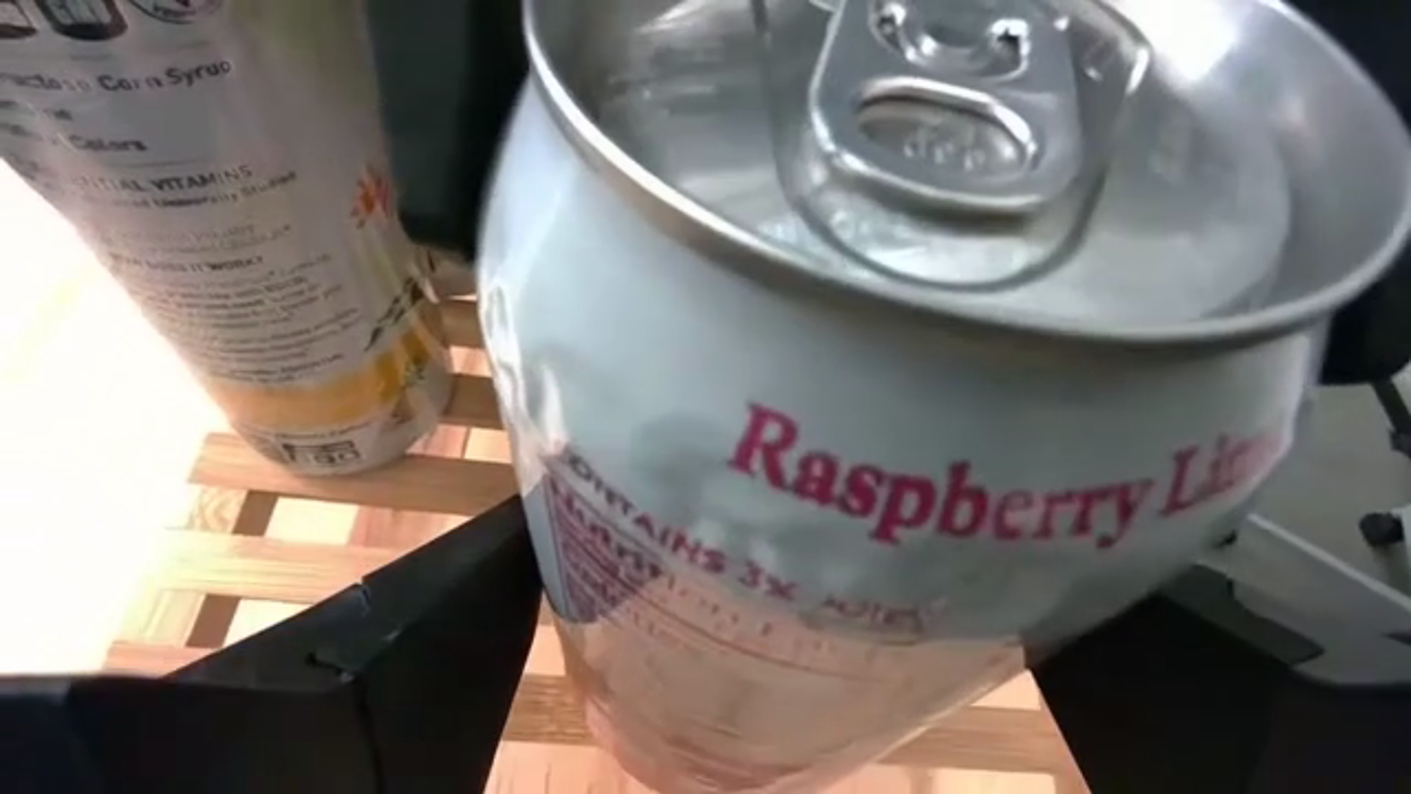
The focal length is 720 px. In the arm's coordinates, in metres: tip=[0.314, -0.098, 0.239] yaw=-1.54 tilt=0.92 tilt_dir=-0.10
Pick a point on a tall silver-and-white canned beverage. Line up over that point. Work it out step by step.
Tall silver-and-white canned beverage: at (929, 252)
Going straight down, the gripper lands at: (776, 528)
Error right in the picture ≈ -0.003 m
Error up in the picture ≈ -0.003 m
Picture right, in the arm's axes = (cos(yaw), sin(yaw)) = (cos(-1.54), sin(-1.54)) = (0.031, -1.000)
Picture up, in the arm's axes = (-sin(yaw), cos(yaw)) = (1.000, 0.031)
Move = error right × picture right + error up × picture up = -0.003 × (0.031, -1.000) + (-0.003) × (1.000, 0.031) = (-0.003, 0.003) m
Target = tip + move = (0.314, -0.098) + (-0.003, 0.003) = (0.311, -0.095) m
Distance to move = √((-0.003)² + 0.003²) = 0.004 m
Lined up to begin with (within 0.02 m)? 0.004 < 0.02, so yes
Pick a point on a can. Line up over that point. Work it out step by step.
Can: at (192, 133)
Going straight down, the gripper lands at: (776, 528)
Error right in the picture ≈ -0.087 m
Error up in the picture ≈ 0.041 m
Picture right, in the arm's axes = (cos(yaw), sin(yaw)) = (cos(-1.54), sin(-1.54)) = (0.031, -1.000)
Picture up, in the arm's axes = (-sin(yaw), cos(yaw)) = (1.000, 0.031)
Move = error right × picture right + error up × picture up = -0.087 × (0.031, -1.000) + 0.041 × (1.000, 0.031) = (0.038, 0.088) m
Target = tip + move = (0.314, -0.098) + (0.038, 0.088) = (0.352, -0.010) m
Distance to move = √(0.038² + 0.088²) = 0.096 m
Lined up to begin with (within 0.02 m)? 0.096 ≥ 0.02, so no
